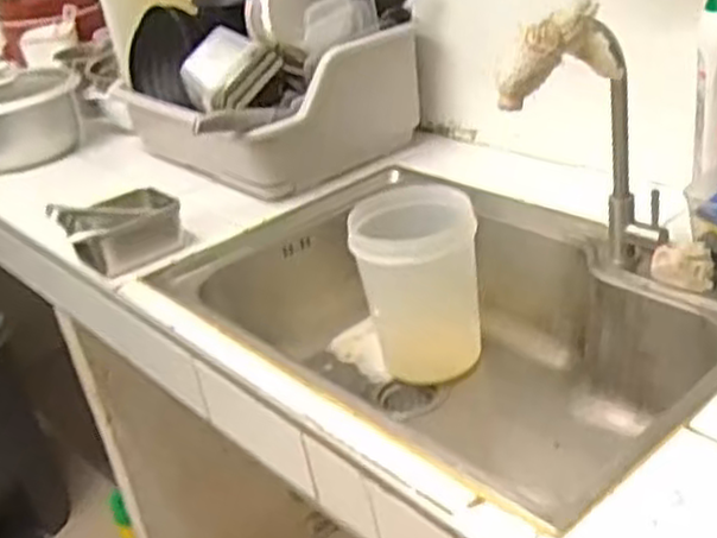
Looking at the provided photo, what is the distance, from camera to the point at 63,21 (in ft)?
5.960

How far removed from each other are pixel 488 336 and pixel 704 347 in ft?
1.263

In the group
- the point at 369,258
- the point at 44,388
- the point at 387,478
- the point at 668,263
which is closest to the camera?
the point at 387,478

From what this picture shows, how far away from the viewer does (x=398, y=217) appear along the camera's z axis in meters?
1.062

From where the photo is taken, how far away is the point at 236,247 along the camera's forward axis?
3.763ft

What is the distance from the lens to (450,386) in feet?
3.765

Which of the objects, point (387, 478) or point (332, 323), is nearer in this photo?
point (387, 478)

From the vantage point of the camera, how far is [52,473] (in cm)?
186.6

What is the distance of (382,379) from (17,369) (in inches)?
34.15

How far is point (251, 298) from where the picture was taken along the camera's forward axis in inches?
45.33

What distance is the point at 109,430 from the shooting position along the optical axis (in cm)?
140.6

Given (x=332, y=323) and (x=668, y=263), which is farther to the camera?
(x=332, y=323)

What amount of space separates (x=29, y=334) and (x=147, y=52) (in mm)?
651

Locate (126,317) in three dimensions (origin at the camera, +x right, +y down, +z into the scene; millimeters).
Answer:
(-286, 61, 1104)

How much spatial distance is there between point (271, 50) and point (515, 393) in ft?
1.833

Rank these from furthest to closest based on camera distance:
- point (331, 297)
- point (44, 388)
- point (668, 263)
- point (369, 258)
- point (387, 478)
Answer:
point (44, 388) > point (331, 297) > point (369, 258) > point (668, 263) > point (387, 478)

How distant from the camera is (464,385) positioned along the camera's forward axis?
113.7 centimetres

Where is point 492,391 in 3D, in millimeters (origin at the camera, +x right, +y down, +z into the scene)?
(172, 158, 1109)

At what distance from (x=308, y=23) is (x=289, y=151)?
0.556 feet

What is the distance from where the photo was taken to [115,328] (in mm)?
1152

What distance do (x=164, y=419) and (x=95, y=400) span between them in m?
0.132

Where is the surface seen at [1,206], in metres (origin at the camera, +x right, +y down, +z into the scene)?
(-0.578, -0.102, 1.473)

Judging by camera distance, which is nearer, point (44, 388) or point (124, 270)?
point (124, 270)
